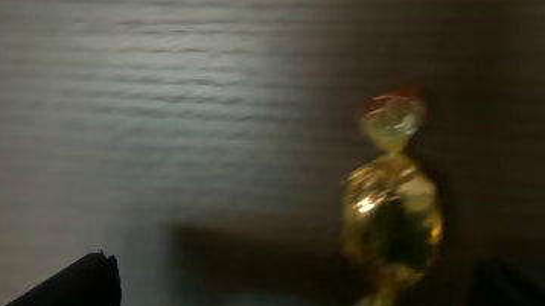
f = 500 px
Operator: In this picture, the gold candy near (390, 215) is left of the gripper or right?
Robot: Right
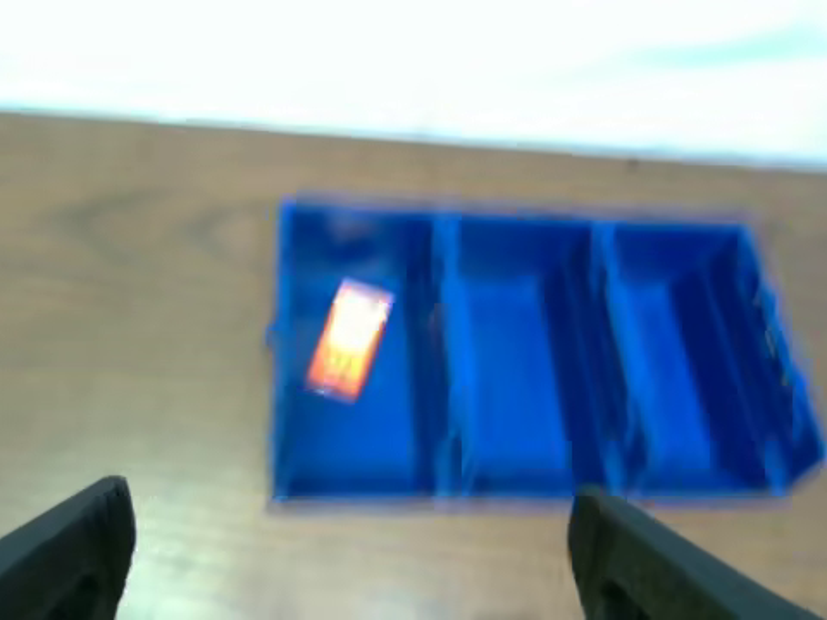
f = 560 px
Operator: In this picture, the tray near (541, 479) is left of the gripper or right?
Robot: Right
